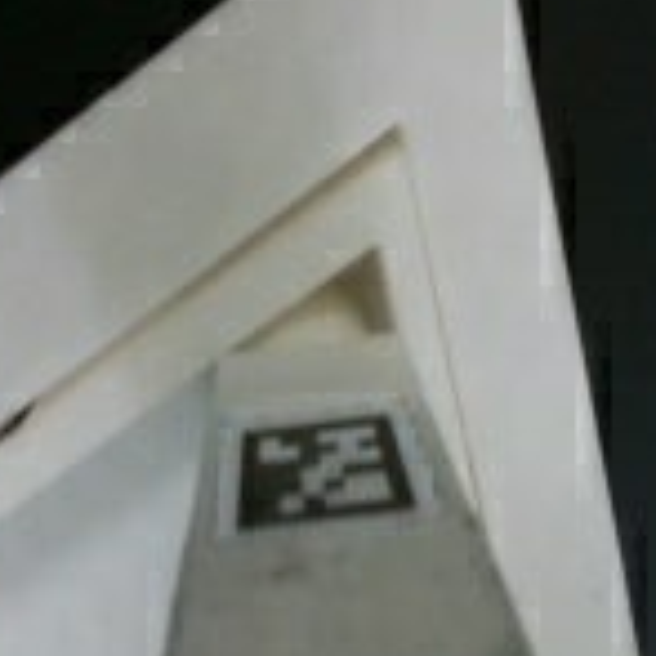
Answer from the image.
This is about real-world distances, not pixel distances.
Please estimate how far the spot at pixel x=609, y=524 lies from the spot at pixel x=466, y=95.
4.9 centimeters
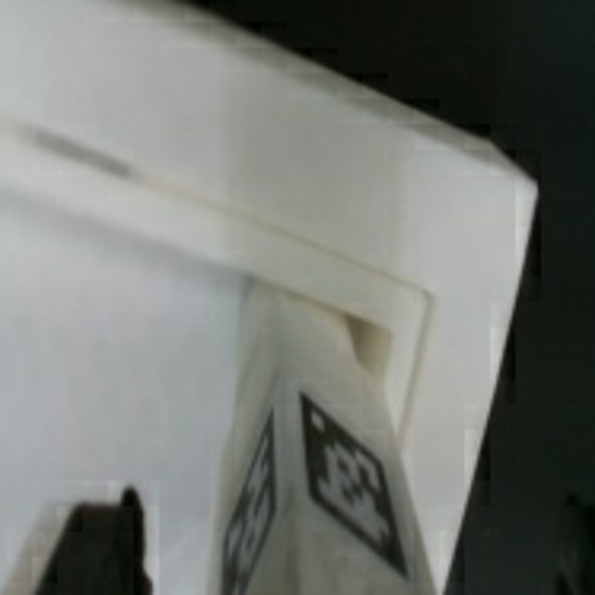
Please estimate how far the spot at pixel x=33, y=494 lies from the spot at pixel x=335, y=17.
11.8 centimeters
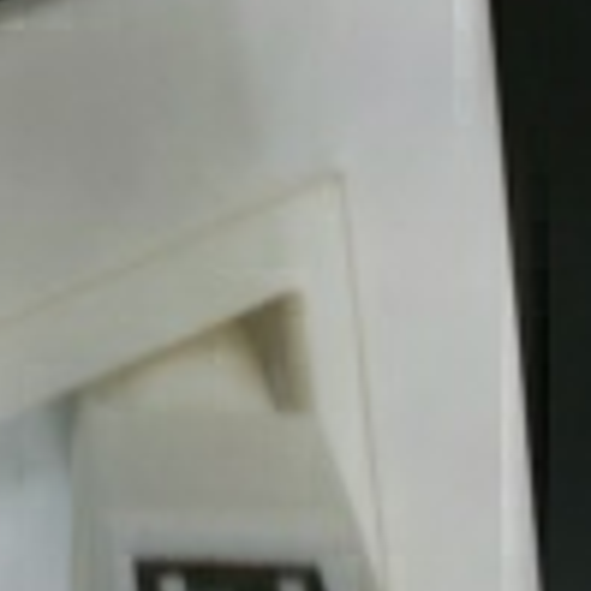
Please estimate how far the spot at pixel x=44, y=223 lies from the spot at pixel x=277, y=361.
3.4 centimeters
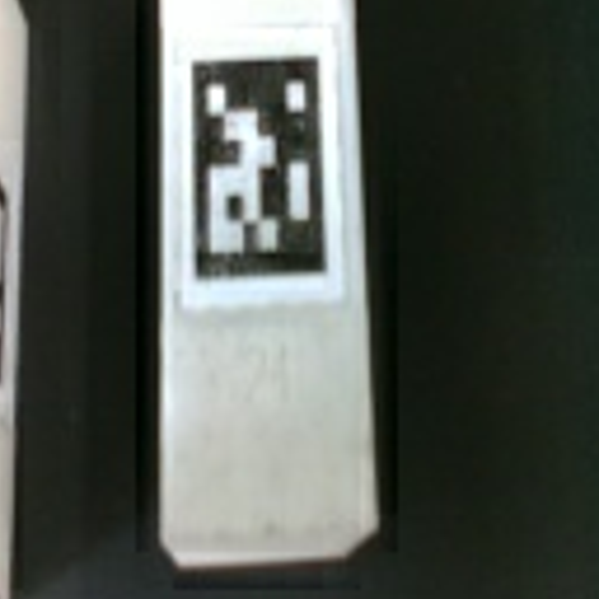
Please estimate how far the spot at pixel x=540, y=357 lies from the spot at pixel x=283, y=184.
6.1 centimeters
